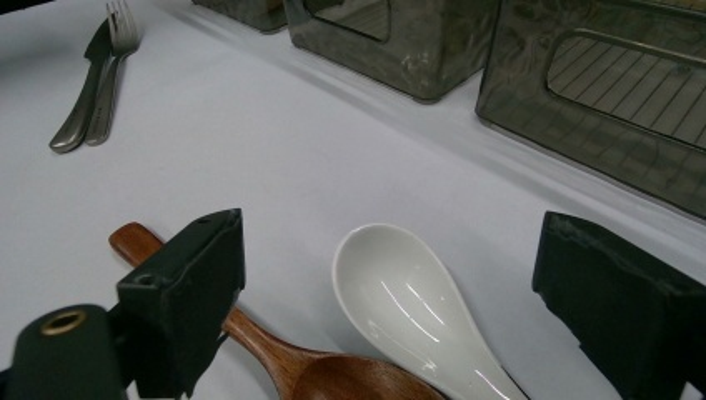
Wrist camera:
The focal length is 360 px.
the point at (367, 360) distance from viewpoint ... 118 mm.
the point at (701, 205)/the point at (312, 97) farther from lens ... The point at (312, 97).
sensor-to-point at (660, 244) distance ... 151 mm.
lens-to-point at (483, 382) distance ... 108 mm.
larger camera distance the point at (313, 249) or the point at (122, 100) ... The point at (122, 100).
